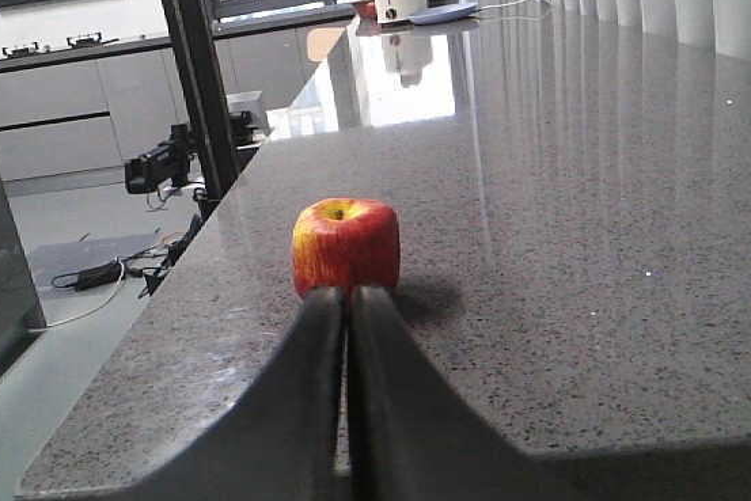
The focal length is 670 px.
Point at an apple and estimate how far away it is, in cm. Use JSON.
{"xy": [344, 236], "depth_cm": 38.0}
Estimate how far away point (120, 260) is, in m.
2.936
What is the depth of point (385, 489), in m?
0.068
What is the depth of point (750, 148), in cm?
58.0
